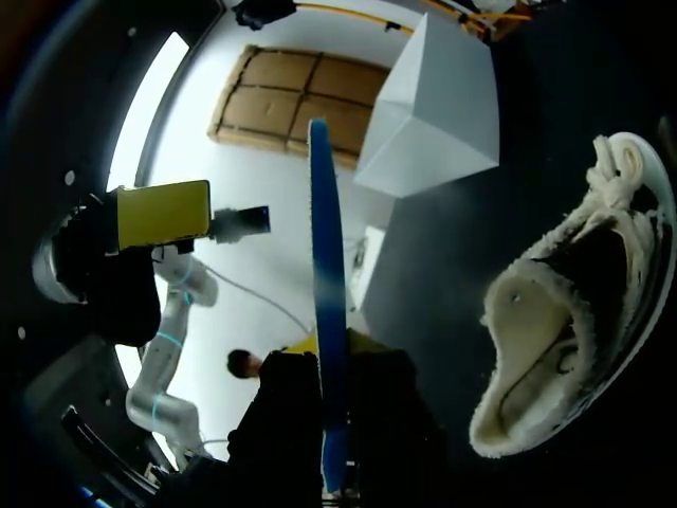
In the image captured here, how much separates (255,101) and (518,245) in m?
1.570

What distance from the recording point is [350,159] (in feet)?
4.103

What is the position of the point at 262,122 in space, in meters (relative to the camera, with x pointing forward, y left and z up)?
(1.200, 0.476, 0.812)

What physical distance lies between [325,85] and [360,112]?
12.05 inches

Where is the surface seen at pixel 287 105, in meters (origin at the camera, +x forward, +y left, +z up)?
(1.179, 0.321, 0.916)

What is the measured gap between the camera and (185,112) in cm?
127.1

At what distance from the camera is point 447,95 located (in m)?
0.213

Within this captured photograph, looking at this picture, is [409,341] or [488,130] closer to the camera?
[488,130]

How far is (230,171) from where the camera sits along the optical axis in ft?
4.551

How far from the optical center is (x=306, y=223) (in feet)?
4.840

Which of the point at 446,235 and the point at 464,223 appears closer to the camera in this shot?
the point at 464,223

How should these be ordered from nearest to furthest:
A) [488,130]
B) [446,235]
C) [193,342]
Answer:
[488,130], [446,235], [193,342]

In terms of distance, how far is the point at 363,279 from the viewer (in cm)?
126.8

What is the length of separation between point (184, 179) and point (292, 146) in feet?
3.030

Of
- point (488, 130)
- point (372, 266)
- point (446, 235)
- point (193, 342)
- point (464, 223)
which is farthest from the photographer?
point (193, 342)

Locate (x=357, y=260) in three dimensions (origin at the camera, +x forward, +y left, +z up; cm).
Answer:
(149.1, -12.7, -7.1)

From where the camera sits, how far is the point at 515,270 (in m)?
0.097

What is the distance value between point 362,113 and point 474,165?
1174 millimetres

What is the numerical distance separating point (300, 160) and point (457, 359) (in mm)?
1434

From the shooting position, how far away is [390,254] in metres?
0.574

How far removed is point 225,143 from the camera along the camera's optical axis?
1.324 metres

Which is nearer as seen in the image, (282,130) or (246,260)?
(282,130)

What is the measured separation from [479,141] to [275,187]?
1371 millimetres
